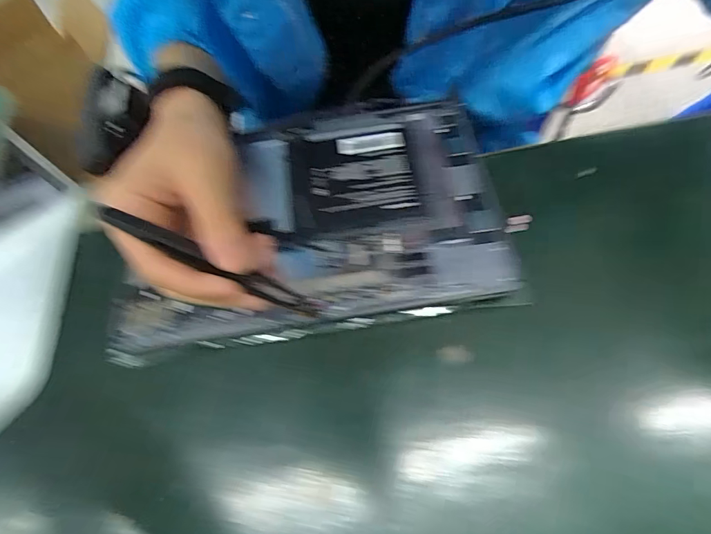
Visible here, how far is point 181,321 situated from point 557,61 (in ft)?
1.01

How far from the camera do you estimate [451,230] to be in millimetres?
288

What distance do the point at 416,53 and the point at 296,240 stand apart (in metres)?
0.16

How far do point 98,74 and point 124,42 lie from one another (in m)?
0.09

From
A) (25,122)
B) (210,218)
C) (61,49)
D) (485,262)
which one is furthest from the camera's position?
(61,49)

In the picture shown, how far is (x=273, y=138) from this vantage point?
33.1cm

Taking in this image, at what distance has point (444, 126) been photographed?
32.7cm

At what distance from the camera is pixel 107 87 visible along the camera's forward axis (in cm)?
28.3

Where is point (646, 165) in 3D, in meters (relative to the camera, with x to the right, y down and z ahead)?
(0.341, -0.119, 0.491)

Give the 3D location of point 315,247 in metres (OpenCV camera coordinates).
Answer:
(-0.027, -0.014, 0.287)

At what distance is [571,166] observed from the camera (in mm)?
539

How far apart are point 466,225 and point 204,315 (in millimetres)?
186

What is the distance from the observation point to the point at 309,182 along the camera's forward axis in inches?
12.28

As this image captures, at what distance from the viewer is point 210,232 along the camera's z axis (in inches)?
8.68

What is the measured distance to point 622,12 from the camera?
26.3 centimetres

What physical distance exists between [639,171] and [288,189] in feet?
1.42

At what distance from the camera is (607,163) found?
51.7 centimetres

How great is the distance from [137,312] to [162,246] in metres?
0.09

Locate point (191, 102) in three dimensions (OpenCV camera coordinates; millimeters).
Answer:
(-104, -104, 265)

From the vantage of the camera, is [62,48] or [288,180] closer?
[288,180]

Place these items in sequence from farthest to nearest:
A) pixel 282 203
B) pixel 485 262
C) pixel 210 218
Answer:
pixel 282 203 → pixel 485 262 → pixel 210 218

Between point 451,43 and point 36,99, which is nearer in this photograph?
point 451,43
